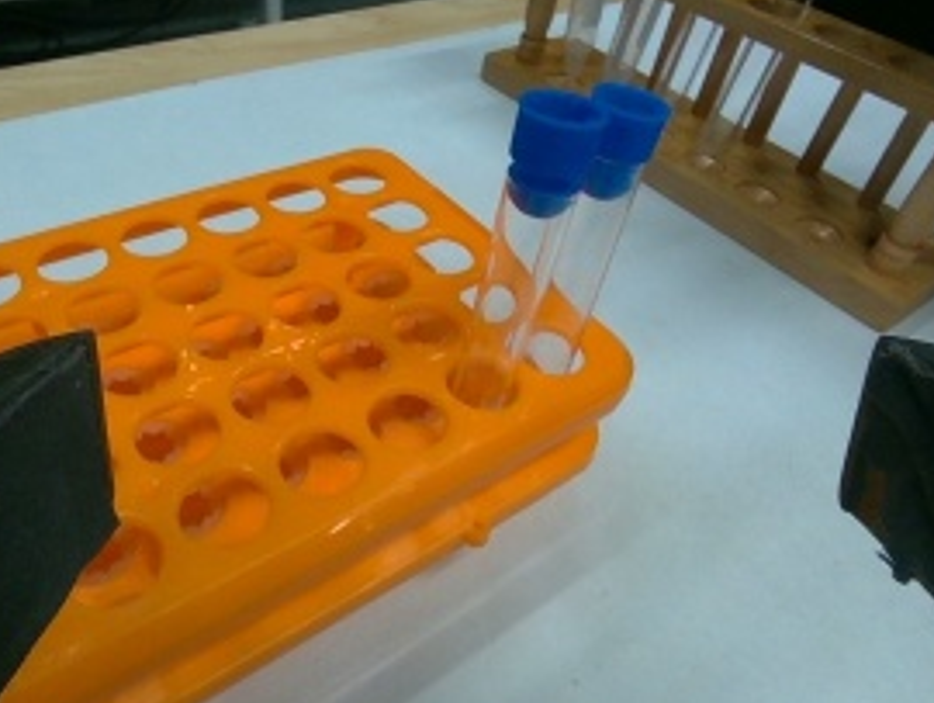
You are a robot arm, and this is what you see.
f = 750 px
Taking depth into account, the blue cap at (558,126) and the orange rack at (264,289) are 9.6 centimetres apart.
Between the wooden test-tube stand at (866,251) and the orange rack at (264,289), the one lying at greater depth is the wooden test-tube stand.
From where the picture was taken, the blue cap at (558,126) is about 12.9 centimetres away.
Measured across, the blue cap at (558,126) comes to 1.4 centimetres.
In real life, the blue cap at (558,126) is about 2.3 centimetres long.
